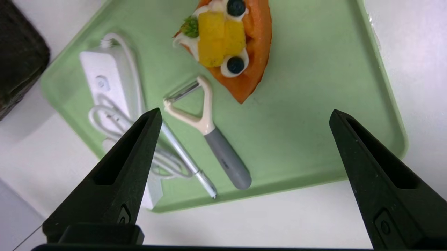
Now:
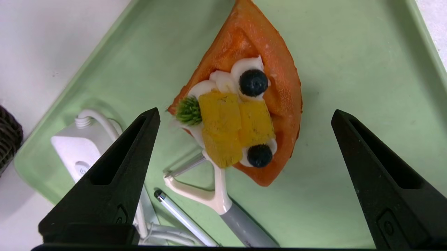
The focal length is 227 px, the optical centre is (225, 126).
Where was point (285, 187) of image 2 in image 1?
[257, 115]
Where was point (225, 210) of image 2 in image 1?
[208, 131]
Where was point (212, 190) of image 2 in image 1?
[200, 116]
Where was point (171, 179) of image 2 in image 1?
[169, 103]
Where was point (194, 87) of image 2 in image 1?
[196, 10]
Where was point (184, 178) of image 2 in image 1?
[180, 105]
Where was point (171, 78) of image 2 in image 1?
[180, 14]
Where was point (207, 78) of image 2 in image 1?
[206, 4]
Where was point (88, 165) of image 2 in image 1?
[107, 79]
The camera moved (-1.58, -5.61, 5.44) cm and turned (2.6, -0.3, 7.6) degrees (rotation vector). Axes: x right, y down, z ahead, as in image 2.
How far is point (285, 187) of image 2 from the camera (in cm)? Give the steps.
Same point in image 1: (257, 115)
Lens distortion: small
Without the rotation = (257, 115) rotated by (-2.6, 0.3, -7.6) degrees = (257, 121)
Disparity in y = 121 − 187 = -66 px
Pixels from centre = 121 − 126 = -5 px
Depth = (focal length × move down − pixels from centre × move ahead) / disparity = (227 × (-5.61) − (-5) × 5.44) / (-66) = (-1273.47 − (-27.2)) / (-66) = -1246.27 / (-66) = 18.9 cm
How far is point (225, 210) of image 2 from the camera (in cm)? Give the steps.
Same point in image 1: (208, 131)
Lens distortion: small
Without the rotation = (208, 131) rotated by (-2.6, 0.3, -7.6) degrees = (211, 143)
Disparity in y = 143 − 210 = -67 px
Pixels from centre = 143 − 126 = 17 px
Depth = (focal length × move down − pixels from centre × move ahead) / disparity = (227 × (-5.61) − 17 × 5.44) / (-67) = (-1273.47 − 92.48) / (-67) = -1365.95 / (-67) = 20.4 cm
